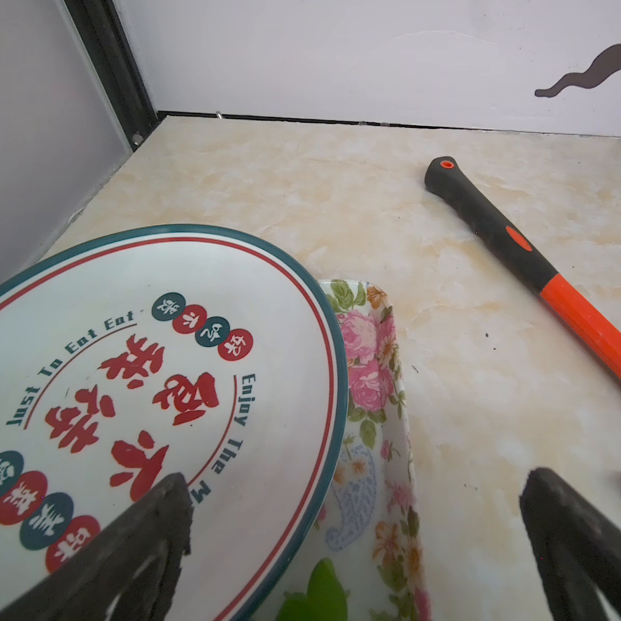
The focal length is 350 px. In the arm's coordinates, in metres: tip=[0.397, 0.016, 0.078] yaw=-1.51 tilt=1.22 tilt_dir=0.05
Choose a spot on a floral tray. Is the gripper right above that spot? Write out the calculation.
Floral tray: pixel (377, 376)
Where the gripper would land: (350, 537)
Offset right in the picture ≈ 0.014 m
Offset up in the picture ≈ 0.069 m
Picture right, in the arm's axes = (cos(yaw), sin(yaw)) = (cos(-1.51), sin(-1.51)) = (0.061, -0.998)
Picture up, in the arm's axes = (-sin(yaw), cos(yaw)) = (0.998, 0.061)
Move = offset right × picture right + offset up × picture up = 0.014 × (0.061, -0.998) + 0.069 × (0.998, 0.061) = (0.070, -0.010) m
Goal = tip + move = (0.397, 0.016) + (0.070, -0.010) = (0.467, 0.006) m
Length of the move = √(0.070² + (-0.010)²) = 0.071 m
Lined up (within 0.02 m)? 0.071 ≥ 0.02, so no
